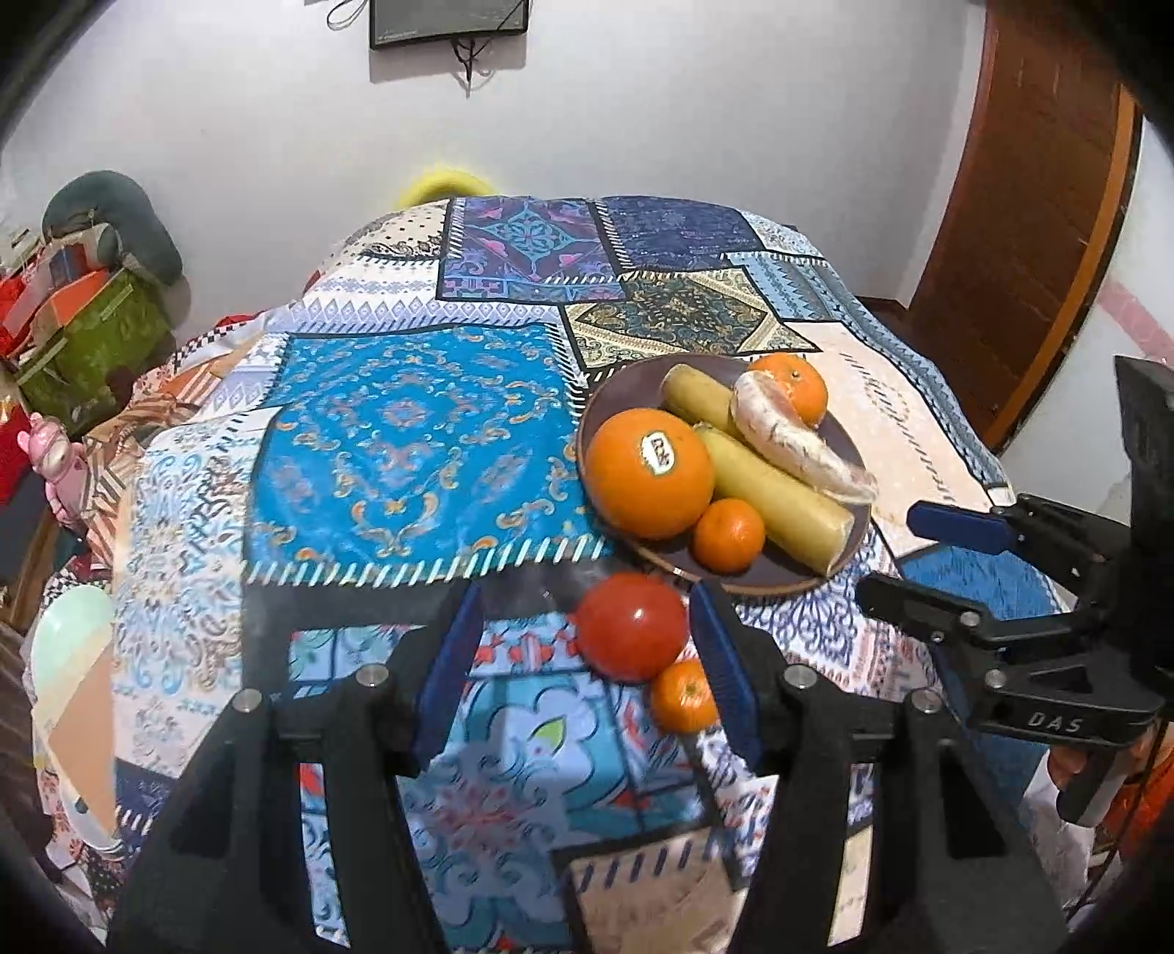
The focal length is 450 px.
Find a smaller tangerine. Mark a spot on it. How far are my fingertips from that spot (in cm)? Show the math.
Where the fingertips would meet: at (588, 590), depth ~ 13.1 cm
Smaller tangerine: at (728, 535), depth ~ 21.0 cm
Forward = object depth - fingertip depth = 21.0 - 13.1 = 7.9 cm
Right of the fingertips ~ 6.8 cm
Down from the fingertips ~ -0.5 cm
Distance = sqrt(forward**2 + right**2 + down**2) = sqrt(7.9**2 + 6.8**2 + (-0.5)**2) = 10.4 cm
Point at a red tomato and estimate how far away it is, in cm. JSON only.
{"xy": [632, 624], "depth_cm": 17.6}
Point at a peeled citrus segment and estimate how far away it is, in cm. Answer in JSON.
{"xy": [797, 434], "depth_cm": 21.6}
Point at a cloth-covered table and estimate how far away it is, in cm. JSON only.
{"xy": [412, 441], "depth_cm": 27.4}
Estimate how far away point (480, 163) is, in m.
1.013
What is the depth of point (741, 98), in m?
0.982
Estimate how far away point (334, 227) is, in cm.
100.0
